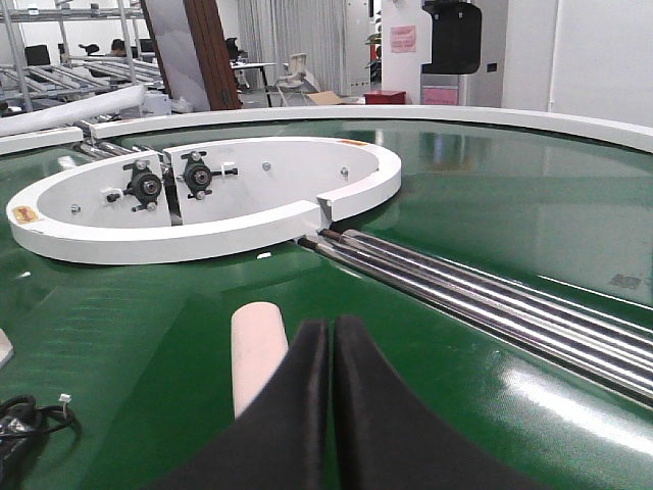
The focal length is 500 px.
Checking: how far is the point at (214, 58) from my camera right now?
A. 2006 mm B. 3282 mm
A

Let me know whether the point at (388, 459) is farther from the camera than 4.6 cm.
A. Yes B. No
A

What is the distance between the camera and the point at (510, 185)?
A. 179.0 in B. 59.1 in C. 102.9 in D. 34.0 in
D

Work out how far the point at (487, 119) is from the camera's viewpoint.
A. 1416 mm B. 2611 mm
A

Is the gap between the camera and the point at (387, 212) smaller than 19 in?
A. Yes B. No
B

